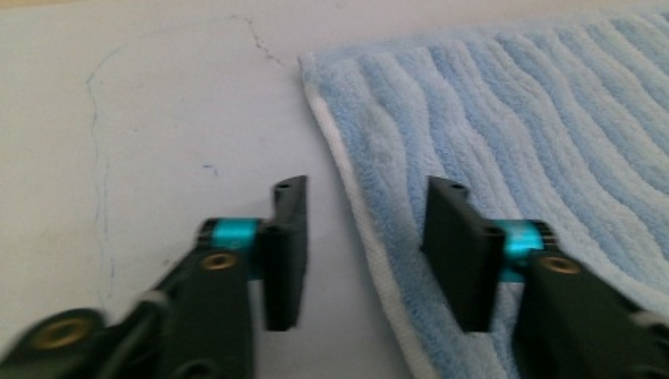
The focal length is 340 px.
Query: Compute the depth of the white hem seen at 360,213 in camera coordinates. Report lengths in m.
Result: Approx. 0.120 m.
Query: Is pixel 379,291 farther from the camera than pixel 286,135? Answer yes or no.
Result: No.
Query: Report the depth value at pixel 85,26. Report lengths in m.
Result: Approx. 0.160 m.
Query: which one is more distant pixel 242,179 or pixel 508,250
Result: Pixel 242,179.
